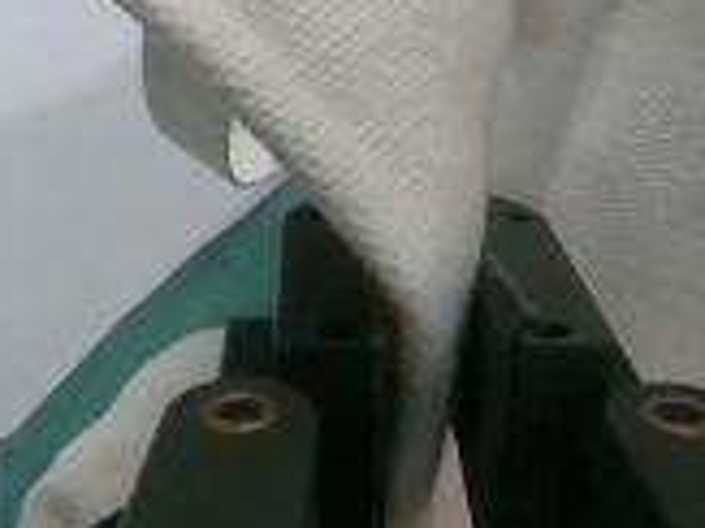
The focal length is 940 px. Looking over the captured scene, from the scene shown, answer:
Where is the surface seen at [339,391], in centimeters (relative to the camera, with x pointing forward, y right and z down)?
(8.4, -0.1, 1.1)

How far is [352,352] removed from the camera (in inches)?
3.28

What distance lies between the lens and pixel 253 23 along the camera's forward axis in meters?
0.08

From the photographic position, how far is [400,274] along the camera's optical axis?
0.300 ft

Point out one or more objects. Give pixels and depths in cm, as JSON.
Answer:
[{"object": "white cloth", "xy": [421, 361], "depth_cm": 9.5}]

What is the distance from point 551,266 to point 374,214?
0.067ft

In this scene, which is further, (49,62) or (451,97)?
(49,62)

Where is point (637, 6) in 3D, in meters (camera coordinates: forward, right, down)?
(0.118, 0.036, -0.032)

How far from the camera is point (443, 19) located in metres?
0.09

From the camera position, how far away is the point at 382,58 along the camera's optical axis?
86 millimetres

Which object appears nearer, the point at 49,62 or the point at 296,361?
the point at 296,361

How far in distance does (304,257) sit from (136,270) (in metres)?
0.21

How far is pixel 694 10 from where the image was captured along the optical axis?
0.380 feet

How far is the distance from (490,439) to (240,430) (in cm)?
2.6

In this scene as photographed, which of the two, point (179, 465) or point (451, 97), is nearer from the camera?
point (179, 465)

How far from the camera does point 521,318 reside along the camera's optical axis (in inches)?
3.40

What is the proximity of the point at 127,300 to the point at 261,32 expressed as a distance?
0.22 m

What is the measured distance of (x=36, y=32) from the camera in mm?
373
